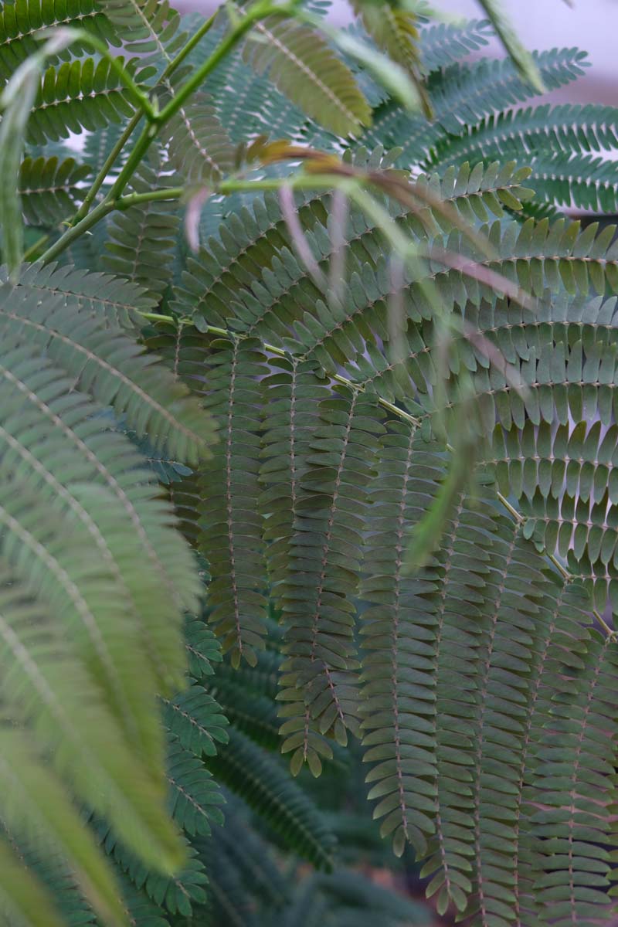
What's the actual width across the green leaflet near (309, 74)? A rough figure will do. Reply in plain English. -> My estimate is 19 mm.
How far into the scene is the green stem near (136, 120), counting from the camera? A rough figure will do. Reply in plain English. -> Approximately 409 mm.
